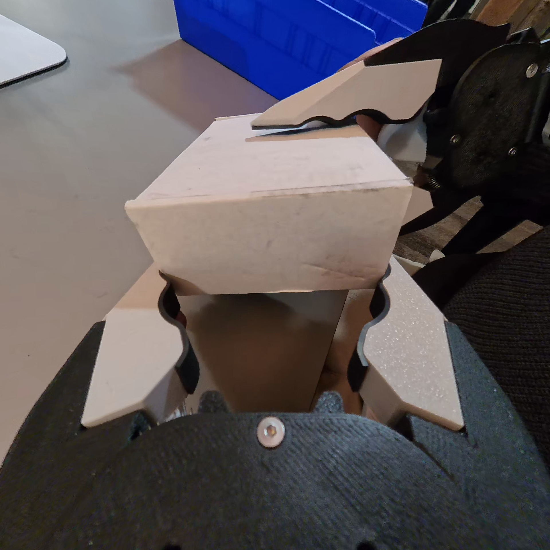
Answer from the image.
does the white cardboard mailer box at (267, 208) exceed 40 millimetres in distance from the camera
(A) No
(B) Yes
(B)
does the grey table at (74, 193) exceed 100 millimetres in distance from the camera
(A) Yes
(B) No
(A)
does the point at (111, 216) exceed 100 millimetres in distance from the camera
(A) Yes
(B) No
(A)
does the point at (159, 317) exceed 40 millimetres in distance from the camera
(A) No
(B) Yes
(B)
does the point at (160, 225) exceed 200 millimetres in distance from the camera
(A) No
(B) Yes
(A)
